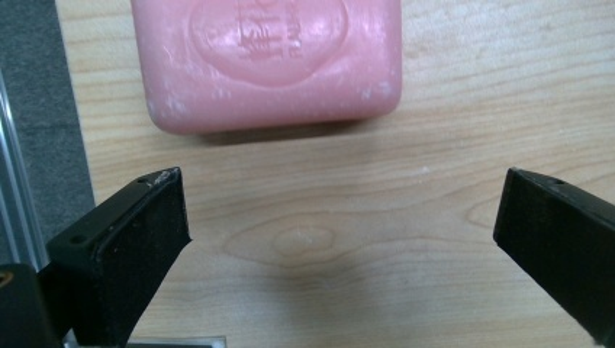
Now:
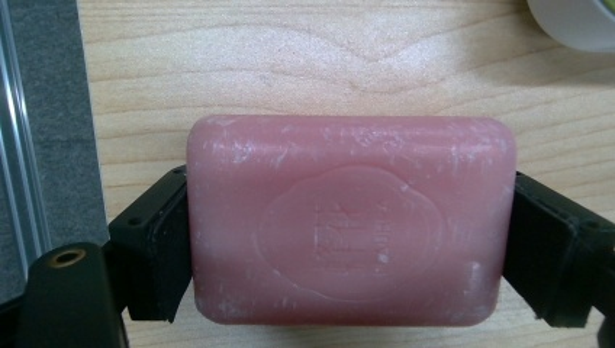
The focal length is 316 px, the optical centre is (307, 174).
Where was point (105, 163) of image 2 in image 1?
[62, 18]
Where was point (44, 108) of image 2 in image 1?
[25, 94]
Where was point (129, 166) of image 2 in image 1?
[86, 20]
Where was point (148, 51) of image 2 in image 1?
out of view
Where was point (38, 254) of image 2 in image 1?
[28, 243]
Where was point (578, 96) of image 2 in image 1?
out of view
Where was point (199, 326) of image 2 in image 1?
hidden
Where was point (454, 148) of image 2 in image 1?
out of view
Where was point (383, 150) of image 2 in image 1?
out of view
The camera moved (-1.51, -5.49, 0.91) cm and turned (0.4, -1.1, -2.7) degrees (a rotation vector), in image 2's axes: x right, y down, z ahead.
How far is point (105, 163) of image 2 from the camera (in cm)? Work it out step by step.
Same point in image 1: (62, 18)
Lens distortion: small
Corrected for the turn = (62, 18) rotated by (-0.4, 1.1, 2.7) degrees = (80, 12)
Shift in y = 12 - 163 = -151 px
Pixels from centre = 12 - 174 = -162 px
Depth = (focal length × move down - pixels from centre × move ahead) / shift = (316 × (-5.49) - (-162) × 0.91) / (-151) = (-1734.84 - (-147.42)) / (-151) = -1587.42 / (-151) = 10.5 cm
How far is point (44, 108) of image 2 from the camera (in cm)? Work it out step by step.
Same point in image 1: (25, 94)
Lens distortion: small
Corrected for the turn = (25, 94) rotated by (-0.4, 1.1, 2.7) degrees = (40, 85)
Shift in y = 85 - 108 = -23 px
Pixels from centre = 85 - 174 = -89 px
Depth = (focal length × move down - pixels from centre × move ahead) / shift = (316 × (-5.49) - (-89) × 0.91) / (-23) = (-1734.84 - (-80.99)) / (-23) = -1653.85 / (-23) = 71.9 cm
